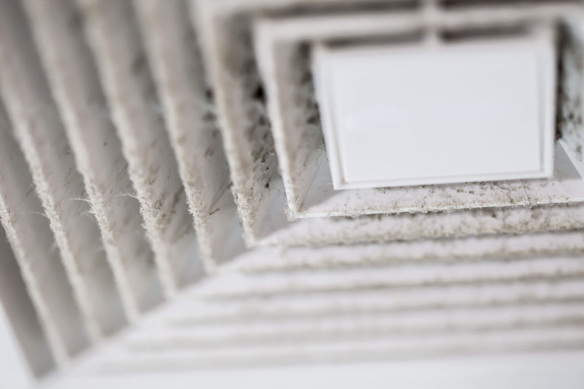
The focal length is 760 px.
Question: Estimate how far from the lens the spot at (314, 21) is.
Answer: That's 22.5 cm.

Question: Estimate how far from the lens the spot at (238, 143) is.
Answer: That's 25.4 cm.

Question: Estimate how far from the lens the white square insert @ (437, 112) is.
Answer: That's 24.0 cm.

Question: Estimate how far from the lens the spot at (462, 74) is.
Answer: That's 23.1 cm.

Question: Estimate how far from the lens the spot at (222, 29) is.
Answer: That's 22.5 cm.

